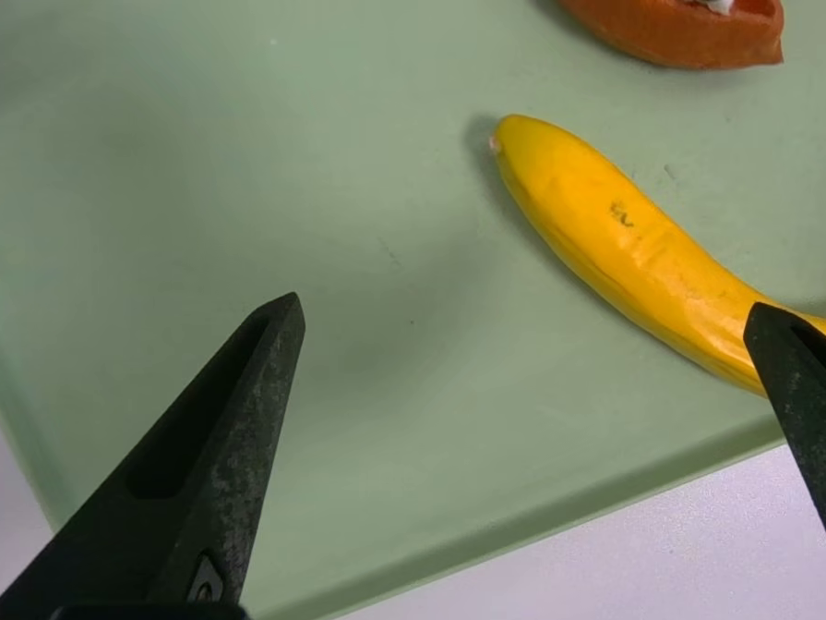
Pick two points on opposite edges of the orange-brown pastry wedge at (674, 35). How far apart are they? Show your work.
Physical size ≈ 6.1 cm
Edges: (593, 35), (782, 35)
Size in pixels = 782 - 593 = 189 px
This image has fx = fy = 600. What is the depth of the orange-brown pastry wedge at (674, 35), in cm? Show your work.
Distance from the camera = focal length × physical size / size in pixels = 600 × 6.1 / 189 = 19.4 cm
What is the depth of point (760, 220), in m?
0.230
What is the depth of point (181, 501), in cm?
7.4
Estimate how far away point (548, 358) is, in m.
0.234
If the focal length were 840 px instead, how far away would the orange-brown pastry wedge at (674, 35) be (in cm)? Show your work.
Distance from the camera = focal length × physical size / size in pixels = 840 × 6.1 / 189 = 27.1 cm
